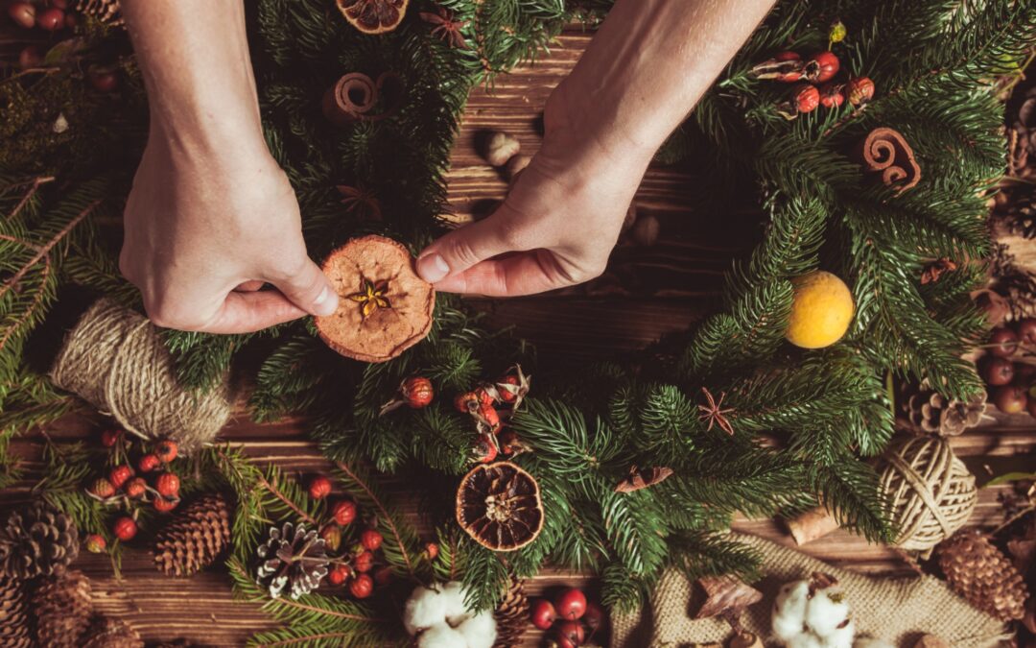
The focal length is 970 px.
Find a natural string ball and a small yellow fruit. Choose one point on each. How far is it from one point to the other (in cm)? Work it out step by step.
Natural string ball: pixel (136, 377), depth ~ 53.0 cm
Small yellow fruit: pixel (819, 310), depth ~ 49.0 cm
Gap across the image ~ 36.2 cm
Depth gap = 53.0 - 49.0 = 4.0 cm
Distance = sqrt(gap across the image**2 + depth gap**2) = sqrt(36.2**2 + 4.0**2) = 36.4 cm
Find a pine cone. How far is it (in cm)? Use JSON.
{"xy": [983, 575], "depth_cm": 60.1}
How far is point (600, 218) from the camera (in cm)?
42.6
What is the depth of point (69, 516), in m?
0.563
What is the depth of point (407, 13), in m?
0.509
